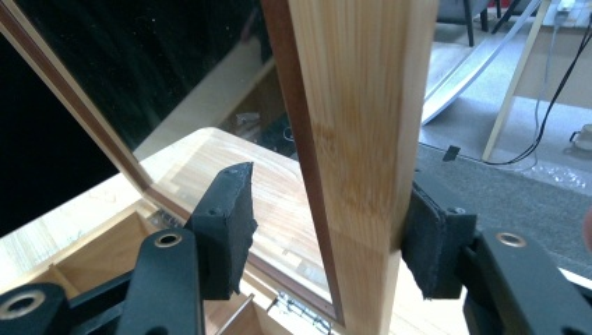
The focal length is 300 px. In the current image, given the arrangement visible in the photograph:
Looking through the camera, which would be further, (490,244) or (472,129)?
(472,129)

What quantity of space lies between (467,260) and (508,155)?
66.38 inches

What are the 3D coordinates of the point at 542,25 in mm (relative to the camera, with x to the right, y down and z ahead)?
(871, -499, 1064)

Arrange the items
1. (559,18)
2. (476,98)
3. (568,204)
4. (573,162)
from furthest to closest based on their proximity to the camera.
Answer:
1. (476,98)
2. (573,162)
3. (568,204)
4. (559,18)

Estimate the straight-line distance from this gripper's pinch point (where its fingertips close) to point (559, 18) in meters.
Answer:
1.38

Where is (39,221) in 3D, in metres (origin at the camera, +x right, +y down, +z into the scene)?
(-0.317, 0.067, 0.373)

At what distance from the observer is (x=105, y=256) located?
0.806 feet

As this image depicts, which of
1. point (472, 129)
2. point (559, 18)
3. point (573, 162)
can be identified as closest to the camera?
point (559, 18)

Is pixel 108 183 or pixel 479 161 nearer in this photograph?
pixel 108 183

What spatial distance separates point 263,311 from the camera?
0.605 ft

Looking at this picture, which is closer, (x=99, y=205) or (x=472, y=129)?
(x=99, y=205)

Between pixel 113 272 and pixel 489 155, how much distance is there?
5.259 ft

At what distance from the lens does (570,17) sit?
101.8 centimetres

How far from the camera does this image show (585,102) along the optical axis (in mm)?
1117

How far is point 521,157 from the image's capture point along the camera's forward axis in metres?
1.42

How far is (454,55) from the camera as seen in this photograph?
2447 mm

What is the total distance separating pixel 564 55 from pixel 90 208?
1.47 meters

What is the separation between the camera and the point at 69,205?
391 mm

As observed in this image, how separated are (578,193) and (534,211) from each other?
0.779ft

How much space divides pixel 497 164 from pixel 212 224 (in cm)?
165.4

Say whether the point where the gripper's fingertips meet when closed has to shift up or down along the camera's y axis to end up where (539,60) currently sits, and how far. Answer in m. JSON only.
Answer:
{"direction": "up", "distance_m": 0.402}

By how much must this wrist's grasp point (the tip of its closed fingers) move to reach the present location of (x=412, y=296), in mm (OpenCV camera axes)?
(91, 104, 145)

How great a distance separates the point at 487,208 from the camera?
121.1 cm

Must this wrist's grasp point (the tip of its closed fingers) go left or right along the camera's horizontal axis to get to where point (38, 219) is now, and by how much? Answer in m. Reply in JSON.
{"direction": "left", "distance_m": 0.329}

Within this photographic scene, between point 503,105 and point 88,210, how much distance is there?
4.840 feet

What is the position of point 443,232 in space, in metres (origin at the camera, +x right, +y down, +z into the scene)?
(0.034, 0.015, 0.069)

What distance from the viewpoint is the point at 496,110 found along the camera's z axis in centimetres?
175.1
